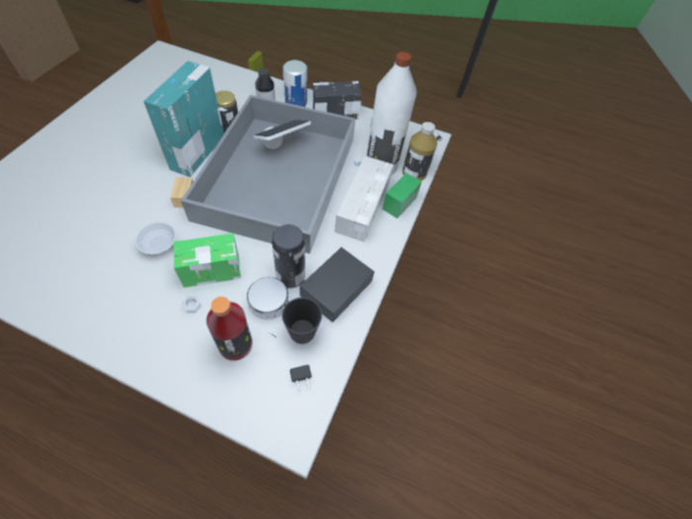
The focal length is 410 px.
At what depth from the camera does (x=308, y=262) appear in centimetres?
92.5

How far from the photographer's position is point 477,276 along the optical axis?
1988 millimetres

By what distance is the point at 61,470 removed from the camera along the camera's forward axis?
1.422 m

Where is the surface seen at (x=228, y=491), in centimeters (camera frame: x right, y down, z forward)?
(-40.6, 79.6, 143.4)

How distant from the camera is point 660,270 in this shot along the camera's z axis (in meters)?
2.091

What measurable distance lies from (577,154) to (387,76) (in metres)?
2.101

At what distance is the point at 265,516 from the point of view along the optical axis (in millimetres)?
1405

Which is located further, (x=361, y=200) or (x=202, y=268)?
(x=361, y=200)

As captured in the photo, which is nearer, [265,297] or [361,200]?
[265,297]

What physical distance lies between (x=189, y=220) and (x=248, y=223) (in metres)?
0.162

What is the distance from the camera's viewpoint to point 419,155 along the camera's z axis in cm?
100.8

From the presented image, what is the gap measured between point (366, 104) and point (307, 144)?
166.4cm

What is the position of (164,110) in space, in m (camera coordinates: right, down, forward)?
(-0.388, -0.320, 0.864)

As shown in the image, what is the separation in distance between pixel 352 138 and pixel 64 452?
1.474 metres

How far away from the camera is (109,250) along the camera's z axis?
90.2 centimetres

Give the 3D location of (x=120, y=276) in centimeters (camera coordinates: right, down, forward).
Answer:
(-48.2, 3.6, 87.0)

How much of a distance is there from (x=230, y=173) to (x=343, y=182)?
0.290 metres

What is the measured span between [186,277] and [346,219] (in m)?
0.360

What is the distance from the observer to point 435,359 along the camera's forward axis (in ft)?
5.739

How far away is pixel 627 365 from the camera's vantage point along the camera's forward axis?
180.6 centimetres
